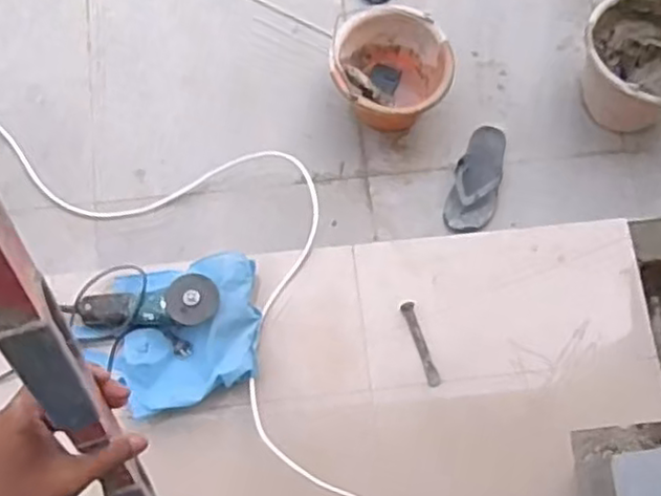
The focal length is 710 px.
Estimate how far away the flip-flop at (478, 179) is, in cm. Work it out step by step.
Opposite edges: (493, 125), (462, 233)
Real span ≈ 24.1 cm
Apparent span = √((493 − 462)² + (233 − 125)²) = 112 px
Depth = focal length × real span / apparent span = 710 × 24.1 / 112 = 152.8 cm
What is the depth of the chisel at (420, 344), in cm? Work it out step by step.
Opposite edges: (404, 302), (436, 387)
Real span ≈ 17.5 cm
Apparent span = √((436 − 404)² + (387 − 302)²) = 91 px
Depth = focal length × real span / apparent span = 710 × 17.5 / 91 = 136.5 cm
